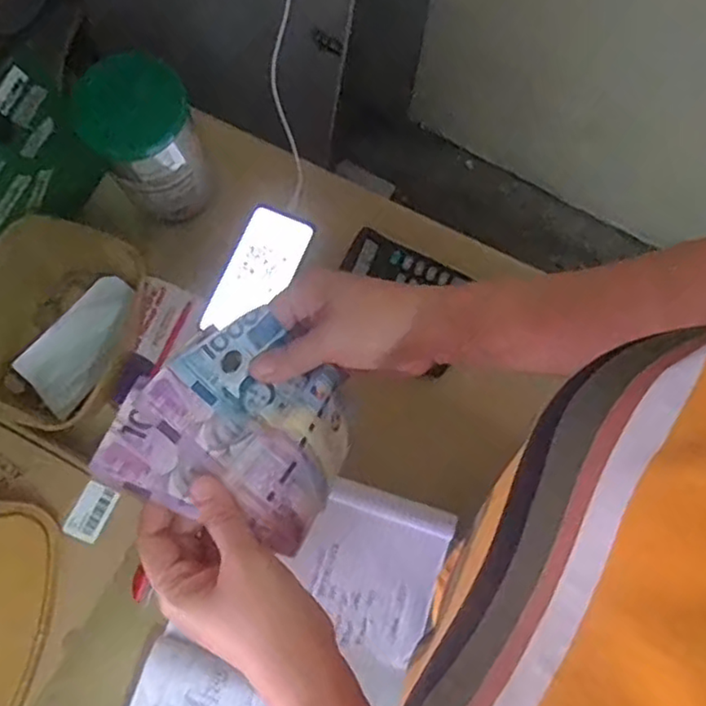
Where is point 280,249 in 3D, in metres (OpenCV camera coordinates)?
(-0.079, -0.112, 0.712)

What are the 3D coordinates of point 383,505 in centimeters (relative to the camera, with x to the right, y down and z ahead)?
(3.0, 14.9, 63.9)

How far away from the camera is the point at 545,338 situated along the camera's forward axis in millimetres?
381

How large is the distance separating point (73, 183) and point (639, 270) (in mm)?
606

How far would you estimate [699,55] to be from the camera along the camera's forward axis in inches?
50.78

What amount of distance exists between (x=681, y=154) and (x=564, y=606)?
5.022 ft

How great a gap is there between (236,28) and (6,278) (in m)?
0.628

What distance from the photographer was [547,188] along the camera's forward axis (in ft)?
4.905

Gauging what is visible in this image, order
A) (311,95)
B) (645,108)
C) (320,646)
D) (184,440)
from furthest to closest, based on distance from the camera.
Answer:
(645,108) → (311,95) → (184,440) → (320,646)

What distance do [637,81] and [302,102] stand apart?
2.245 ft

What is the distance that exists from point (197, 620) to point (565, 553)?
20.3cm

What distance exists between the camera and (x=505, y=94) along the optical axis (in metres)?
1.315

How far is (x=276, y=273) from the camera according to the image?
2.320 ft

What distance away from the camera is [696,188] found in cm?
155.5

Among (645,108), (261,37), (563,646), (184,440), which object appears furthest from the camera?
(645,108)

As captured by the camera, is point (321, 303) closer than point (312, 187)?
Yes

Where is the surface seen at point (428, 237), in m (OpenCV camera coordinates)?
(0.084, -0.128, 0.728)

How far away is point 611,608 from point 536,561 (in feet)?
0.126

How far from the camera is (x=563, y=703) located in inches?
8.03

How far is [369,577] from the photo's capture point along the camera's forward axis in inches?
25.03

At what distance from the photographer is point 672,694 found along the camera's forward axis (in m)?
0.179

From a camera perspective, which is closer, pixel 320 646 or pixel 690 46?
pixel 320 646

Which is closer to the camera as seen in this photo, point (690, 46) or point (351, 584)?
point (351, 584)
